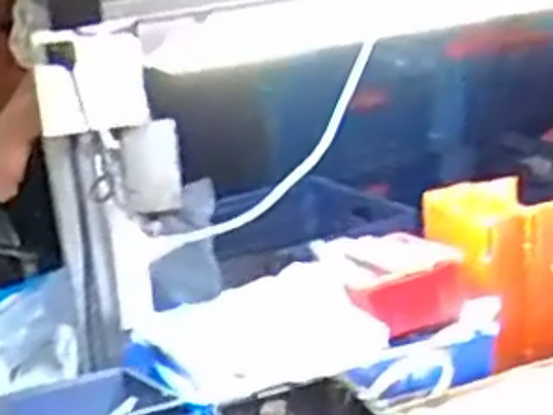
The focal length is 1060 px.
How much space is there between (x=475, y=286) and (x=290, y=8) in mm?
298

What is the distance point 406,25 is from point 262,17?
11.6cm

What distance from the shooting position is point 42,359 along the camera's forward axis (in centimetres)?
103.7

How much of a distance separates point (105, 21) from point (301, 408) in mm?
337

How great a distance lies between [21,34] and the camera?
2.781 feet

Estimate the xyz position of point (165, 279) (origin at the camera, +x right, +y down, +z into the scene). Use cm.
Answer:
(-19.1, 12.3, 180.5)

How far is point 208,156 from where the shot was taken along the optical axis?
3.321 feet

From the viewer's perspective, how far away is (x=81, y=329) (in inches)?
38.57

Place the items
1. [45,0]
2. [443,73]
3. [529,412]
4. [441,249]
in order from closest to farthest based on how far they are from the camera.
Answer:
[45,0], [529,412], [441,249], [443,73]

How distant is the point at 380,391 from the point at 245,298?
19.5 centimetres

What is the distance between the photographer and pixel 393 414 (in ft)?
2.837

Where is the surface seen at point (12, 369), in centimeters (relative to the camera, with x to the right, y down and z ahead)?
(-25.0, 15.2, 98.0)

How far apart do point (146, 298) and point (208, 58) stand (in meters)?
0.275

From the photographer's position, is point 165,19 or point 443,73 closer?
point 165,19

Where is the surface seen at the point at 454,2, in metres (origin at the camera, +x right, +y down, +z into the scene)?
(0.135, -0.155, 0.830)

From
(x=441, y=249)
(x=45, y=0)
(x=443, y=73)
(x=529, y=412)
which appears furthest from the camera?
(x=443, y=73)

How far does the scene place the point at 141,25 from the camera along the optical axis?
0.773 metres

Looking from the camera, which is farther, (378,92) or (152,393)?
(378,92)

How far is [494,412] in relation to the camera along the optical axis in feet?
2.837

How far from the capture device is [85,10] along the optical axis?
75.3 cm

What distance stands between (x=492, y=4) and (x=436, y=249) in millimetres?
227

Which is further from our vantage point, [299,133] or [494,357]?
[299,133]

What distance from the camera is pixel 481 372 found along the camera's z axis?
897 millimetres
